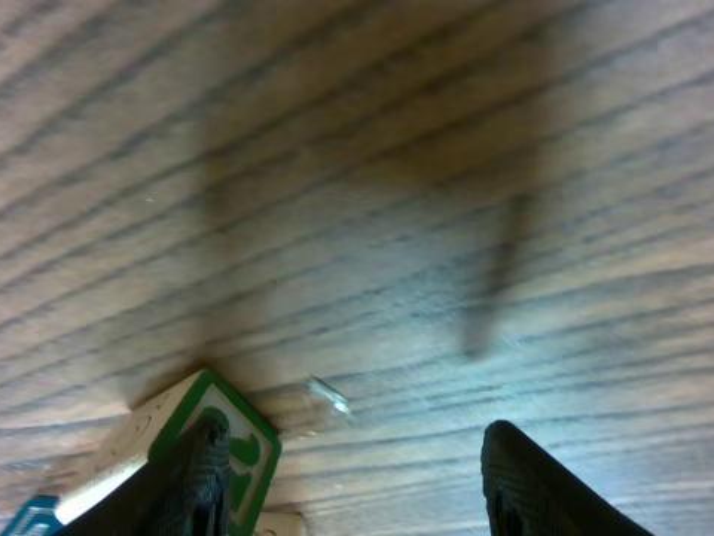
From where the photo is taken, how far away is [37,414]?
0.431 feet

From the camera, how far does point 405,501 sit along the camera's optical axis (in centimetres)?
13.3

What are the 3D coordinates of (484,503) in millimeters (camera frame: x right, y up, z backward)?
(35, -64, -130)

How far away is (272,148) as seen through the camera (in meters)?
0.09

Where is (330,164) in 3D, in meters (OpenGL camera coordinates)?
(-0.005, 0.019, -0.090)

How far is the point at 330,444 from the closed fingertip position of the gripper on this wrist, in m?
0.03

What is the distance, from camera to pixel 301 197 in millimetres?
94

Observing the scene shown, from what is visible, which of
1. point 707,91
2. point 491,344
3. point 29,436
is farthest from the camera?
point 29,436

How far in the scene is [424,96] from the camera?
3.26 inches

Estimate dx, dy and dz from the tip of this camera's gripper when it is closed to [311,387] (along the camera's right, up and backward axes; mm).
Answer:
(-13, 6, -22)

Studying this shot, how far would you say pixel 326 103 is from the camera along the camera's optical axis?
0.09 meters

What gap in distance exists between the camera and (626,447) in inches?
4.53

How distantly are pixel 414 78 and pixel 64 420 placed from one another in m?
0.13

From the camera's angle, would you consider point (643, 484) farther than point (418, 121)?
Yes

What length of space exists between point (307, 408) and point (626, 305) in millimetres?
76

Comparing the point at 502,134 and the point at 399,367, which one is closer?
the point at 502,134

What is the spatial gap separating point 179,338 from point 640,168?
102 millimetres

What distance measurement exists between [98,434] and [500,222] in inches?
4.68

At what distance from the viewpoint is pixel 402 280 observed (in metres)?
0.10

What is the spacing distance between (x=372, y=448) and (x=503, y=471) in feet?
0.15

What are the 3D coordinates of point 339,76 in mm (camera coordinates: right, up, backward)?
(-3, 33, -83)

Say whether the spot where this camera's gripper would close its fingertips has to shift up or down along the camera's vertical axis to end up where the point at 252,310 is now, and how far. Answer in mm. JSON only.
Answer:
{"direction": "up", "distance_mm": 25}

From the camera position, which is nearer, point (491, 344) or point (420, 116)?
point (420, 116)

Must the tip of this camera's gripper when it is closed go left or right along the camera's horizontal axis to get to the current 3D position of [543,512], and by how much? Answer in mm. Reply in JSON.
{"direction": "right", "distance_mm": 25}

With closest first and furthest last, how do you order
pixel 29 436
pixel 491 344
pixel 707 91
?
pixel 707 91 < pixel 491 344 < pixel 29 436

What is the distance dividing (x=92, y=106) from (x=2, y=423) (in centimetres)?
9.9

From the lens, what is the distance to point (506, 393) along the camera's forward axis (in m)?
0.11
